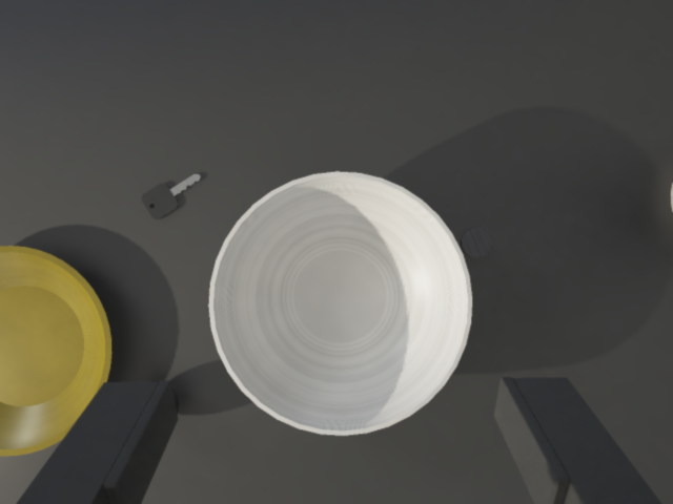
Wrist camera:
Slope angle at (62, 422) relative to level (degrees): 35
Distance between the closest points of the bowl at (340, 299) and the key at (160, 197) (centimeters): 7
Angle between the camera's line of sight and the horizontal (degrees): 89
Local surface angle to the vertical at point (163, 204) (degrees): 90
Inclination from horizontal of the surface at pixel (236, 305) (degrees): 57
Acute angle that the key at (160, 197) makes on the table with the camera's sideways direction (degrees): 33
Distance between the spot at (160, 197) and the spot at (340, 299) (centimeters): 17
